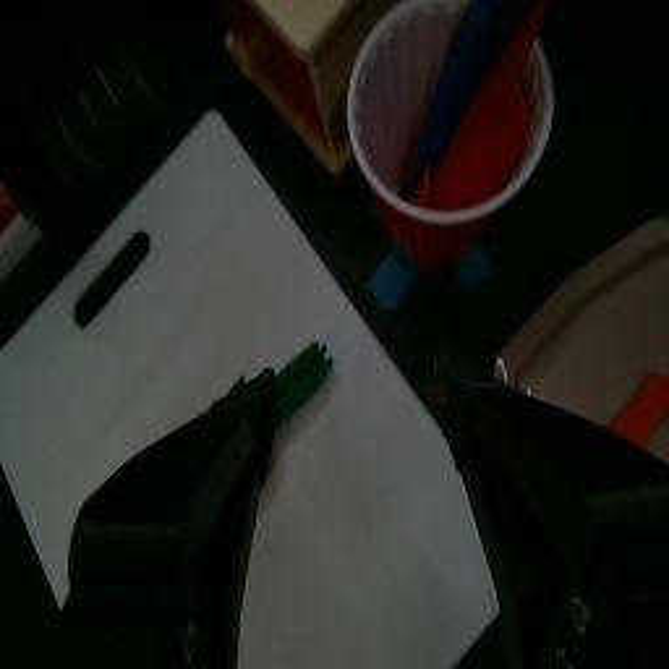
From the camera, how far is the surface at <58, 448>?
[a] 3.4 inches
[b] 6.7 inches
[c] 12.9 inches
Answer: c
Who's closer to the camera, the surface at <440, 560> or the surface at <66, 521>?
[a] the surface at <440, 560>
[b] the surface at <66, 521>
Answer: a
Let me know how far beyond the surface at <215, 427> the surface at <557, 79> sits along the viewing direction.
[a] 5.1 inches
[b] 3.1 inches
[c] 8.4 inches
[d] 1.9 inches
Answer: c
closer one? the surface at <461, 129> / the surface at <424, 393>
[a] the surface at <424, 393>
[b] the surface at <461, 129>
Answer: b
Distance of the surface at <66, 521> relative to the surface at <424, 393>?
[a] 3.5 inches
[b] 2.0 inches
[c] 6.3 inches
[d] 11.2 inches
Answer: d
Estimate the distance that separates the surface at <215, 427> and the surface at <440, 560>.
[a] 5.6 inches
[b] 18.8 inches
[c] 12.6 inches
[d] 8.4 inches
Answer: d
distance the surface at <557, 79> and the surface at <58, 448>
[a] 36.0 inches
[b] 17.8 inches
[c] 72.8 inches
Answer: b
